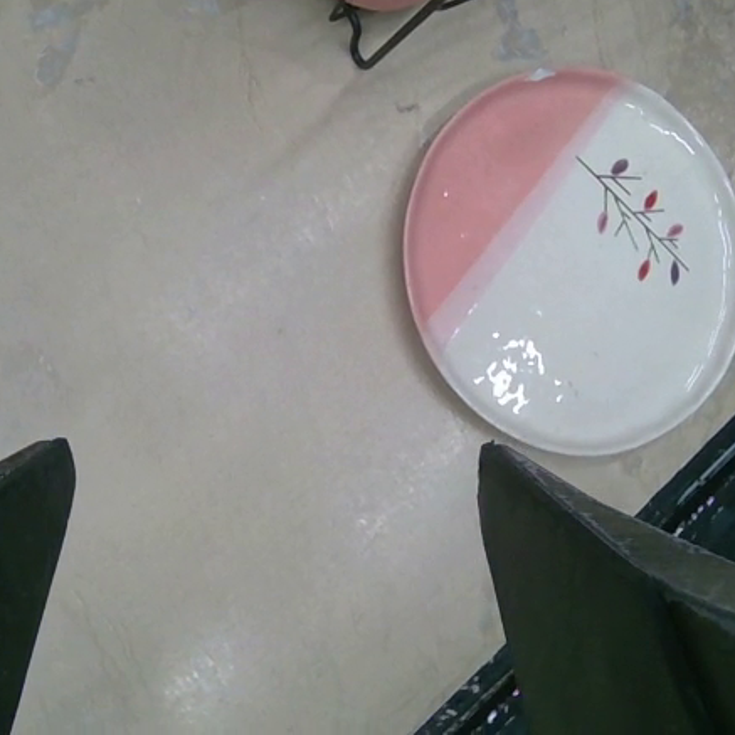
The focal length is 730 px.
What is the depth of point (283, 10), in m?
0.372
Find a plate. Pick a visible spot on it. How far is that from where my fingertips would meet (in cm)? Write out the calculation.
Where the fingertips would meet: at (272, 454), depth ~ 14.8 cm
Plate: at (574, 229), depth ~ 39.7 cm
Forward = object depth - fingertip depth = 39.7 - 14.8 = 24.9 cm
Right of the fingertips ~ 15.3 cm
Down from the fingertips ~ -8.2 cm
Total distance = sqrt(forward**2 + right**2 + down**2) = sqrt(24.9**2 + 15.3**2 + (-8.2)**2) = 30.4 cm
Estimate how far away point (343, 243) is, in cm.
37.3
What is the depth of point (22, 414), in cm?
33.4
